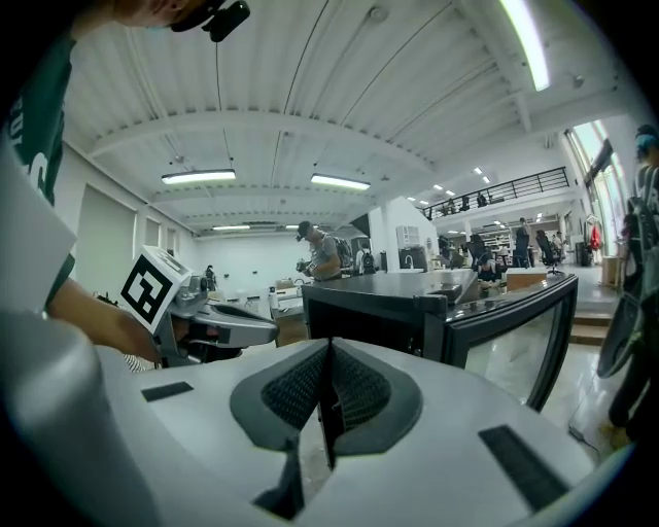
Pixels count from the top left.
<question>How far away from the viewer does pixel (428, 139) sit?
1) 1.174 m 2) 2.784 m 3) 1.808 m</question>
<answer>3)</answer>
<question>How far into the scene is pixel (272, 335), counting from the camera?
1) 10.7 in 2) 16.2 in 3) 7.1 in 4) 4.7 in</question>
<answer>3)</answer>
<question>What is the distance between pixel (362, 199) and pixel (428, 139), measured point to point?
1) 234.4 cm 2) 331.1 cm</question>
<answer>1)</answer>
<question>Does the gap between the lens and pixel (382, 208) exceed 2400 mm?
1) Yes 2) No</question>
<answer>1)</answer>
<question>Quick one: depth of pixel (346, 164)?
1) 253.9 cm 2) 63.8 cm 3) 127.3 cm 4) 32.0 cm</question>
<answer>1)</answer>
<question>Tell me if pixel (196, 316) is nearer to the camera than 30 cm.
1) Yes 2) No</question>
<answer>1)</answer>
